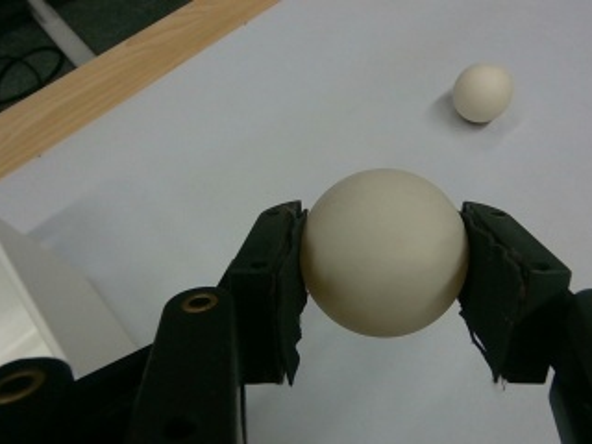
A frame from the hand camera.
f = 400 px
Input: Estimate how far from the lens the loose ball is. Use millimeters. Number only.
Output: 264
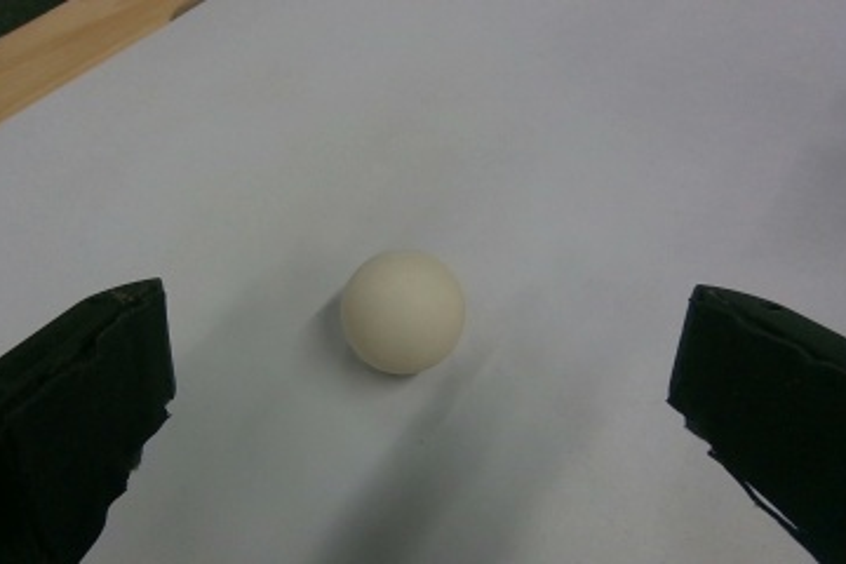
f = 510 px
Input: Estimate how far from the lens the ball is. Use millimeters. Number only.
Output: 151
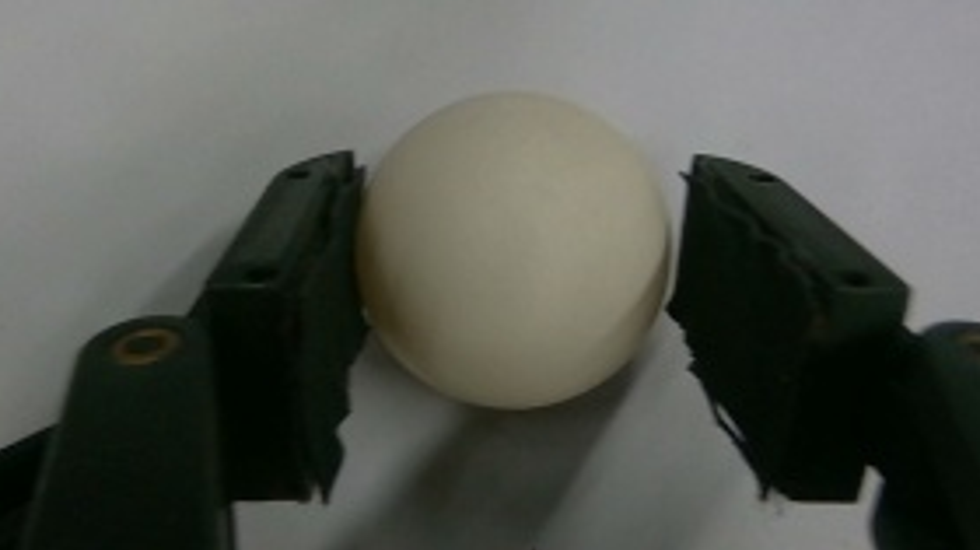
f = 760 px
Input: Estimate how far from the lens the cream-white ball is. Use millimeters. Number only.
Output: 72
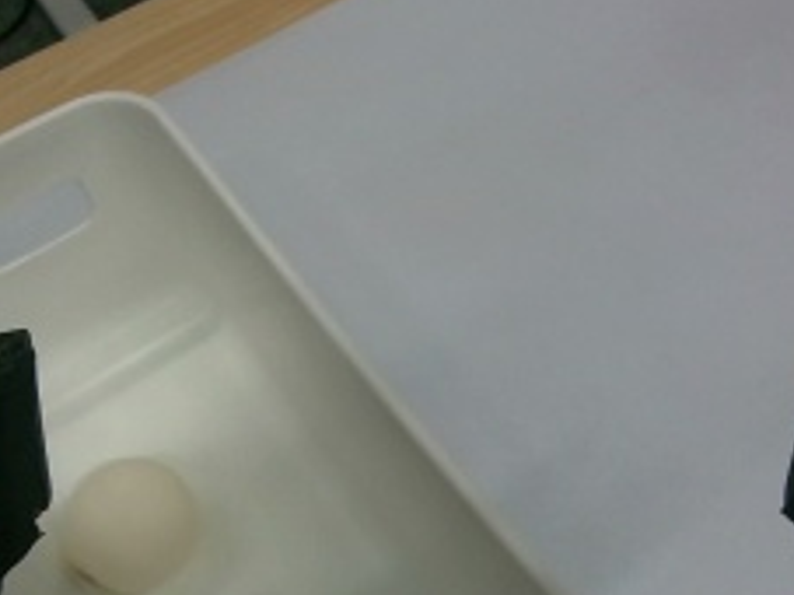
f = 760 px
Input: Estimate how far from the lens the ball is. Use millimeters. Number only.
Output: 245
